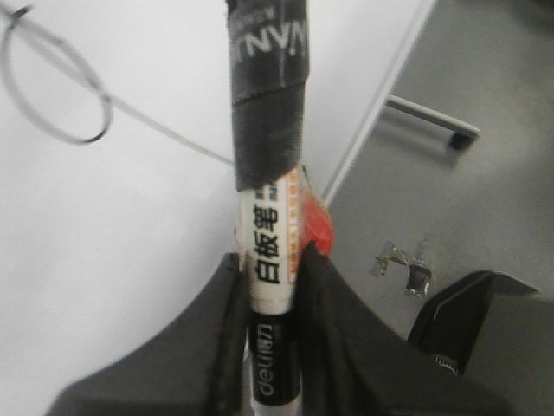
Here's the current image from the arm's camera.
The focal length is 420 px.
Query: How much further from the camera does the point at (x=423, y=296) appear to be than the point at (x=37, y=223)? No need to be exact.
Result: about 0.83 m
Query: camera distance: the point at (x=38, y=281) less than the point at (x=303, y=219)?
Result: no
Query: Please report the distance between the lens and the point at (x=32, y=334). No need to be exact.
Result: about 0.27 m
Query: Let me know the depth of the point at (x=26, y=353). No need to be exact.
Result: about 0.27 m
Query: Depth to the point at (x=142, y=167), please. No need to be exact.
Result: about 0.30 m
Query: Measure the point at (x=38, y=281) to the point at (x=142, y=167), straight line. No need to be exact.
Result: about 0.10 m
